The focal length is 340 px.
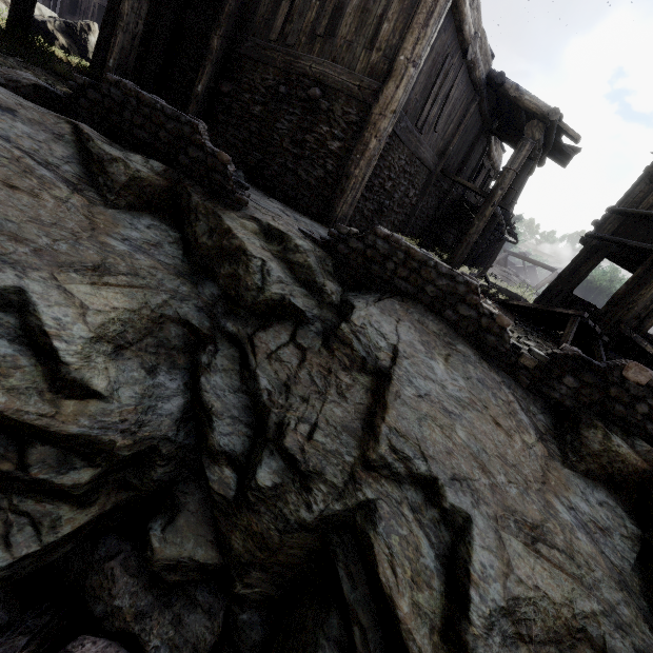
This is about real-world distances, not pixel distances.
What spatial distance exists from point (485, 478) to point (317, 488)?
186 cm

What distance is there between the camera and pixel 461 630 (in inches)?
117

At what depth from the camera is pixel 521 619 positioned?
3.17 metres

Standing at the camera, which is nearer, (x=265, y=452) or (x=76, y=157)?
(x=265, y=452)

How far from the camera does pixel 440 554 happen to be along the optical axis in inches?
134

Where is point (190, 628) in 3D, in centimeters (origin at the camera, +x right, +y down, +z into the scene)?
(-163, 361, 401)

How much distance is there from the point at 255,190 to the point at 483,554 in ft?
24.1

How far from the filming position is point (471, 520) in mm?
3404

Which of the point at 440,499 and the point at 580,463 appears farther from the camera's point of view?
the point at 580,463

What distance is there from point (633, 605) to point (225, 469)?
15.0ft

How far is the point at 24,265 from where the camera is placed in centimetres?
331

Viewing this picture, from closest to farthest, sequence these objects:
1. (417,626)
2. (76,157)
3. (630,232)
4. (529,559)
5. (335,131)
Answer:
1. (417,626)
2. (529,559)
3. (76,157)
4. (335,131)
5. (630,232)

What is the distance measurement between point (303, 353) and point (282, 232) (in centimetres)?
199

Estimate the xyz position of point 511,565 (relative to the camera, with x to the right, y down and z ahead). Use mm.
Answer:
(1783, 2305, 3274)

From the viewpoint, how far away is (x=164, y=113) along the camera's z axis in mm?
5088

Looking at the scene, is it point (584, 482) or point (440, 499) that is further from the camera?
point (584, 482)

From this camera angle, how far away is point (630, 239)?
32.2 feet

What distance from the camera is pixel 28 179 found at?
379cm

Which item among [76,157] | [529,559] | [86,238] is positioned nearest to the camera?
[529,559]

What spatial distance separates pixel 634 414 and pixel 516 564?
268 cm

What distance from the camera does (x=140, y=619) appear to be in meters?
3.90

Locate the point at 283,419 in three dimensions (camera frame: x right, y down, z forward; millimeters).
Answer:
(-515, 1117, 4034)

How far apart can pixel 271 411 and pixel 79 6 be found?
78.6ft
